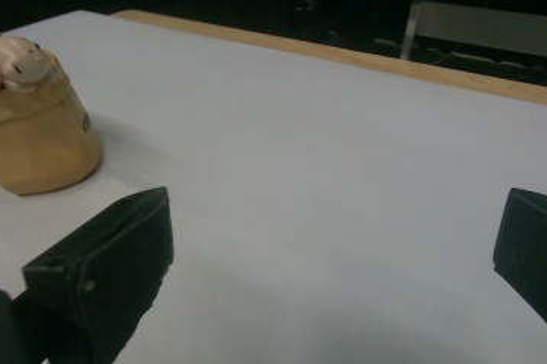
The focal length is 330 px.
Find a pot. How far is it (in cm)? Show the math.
Position in the image: (35, 132)
Opposite edges: (8, 89), (63, 185)
Size in pixels = √((63 - 8)² + (185 - 89)²) = 111 px
Physical size ≈ 7.0 cm
Depth = focal length × physical size / size in pixels = 330 × 7.0 / 111 = 20.8 cm
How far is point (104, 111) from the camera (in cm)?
32.5
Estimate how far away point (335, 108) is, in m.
0.33
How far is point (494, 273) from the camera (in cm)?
19.8
